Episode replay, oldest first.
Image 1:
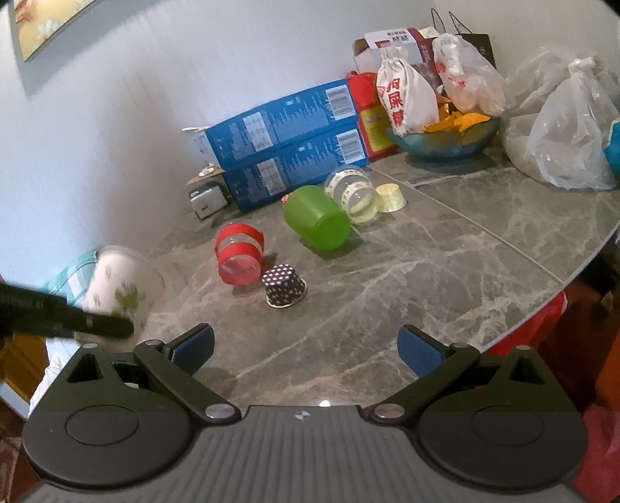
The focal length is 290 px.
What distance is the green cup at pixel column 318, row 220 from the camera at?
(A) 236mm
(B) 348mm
(B)
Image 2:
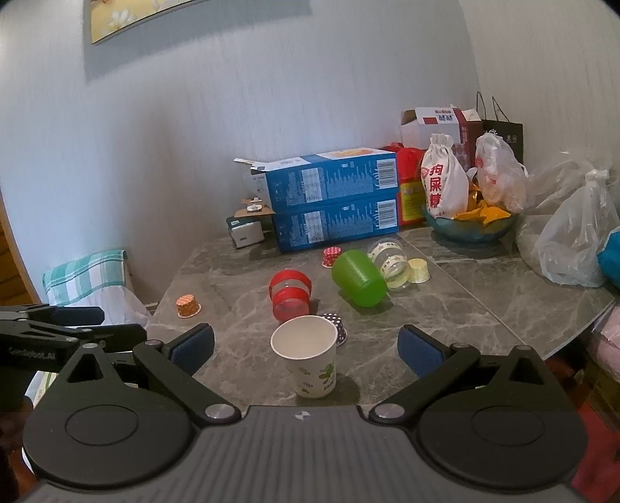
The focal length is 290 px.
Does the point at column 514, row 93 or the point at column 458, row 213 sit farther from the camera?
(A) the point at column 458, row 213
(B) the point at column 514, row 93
(B)
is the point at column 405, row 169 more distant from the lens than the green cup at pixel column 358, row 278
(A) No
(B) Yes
(B)
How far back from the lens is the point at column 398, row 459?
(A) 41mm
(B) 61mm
(A)
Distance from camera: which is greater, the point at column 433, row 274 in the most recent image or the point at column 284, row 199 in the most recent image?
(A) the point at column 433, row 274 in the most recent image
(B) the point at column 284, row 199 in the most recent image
(B)
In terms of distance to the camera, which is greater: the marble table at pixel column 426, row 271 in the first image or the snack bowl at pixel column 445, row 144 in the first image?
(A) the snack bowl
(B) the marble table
(A)
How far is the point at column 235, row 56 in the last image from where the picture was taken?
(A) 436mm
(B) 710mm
(B)
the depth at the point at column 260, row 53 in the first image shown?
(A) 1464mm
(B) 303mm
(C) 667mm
(C)
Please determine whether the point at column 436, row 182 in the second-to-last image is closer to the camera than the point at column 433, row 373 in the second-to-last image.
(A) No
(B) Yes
(A)
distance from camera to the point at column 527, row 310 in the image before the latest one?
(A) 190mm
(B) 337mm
(A)
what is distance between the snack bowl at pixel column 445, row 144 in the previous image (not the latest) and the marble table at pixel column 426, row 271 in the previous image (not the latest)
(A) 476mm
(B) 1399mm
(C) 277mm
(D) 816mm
(C)
